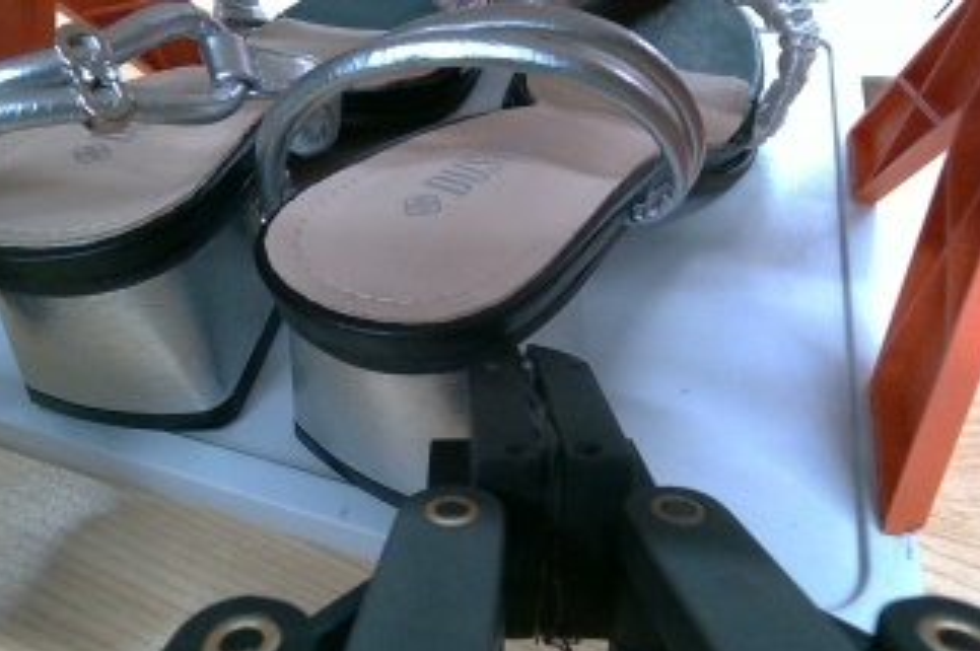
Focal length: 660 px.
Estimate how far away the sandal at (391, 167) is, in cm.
9.6
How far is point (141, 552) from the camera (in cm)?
14.2
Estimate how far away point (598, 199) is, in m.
0.109
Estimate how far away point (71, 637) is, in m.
0.131
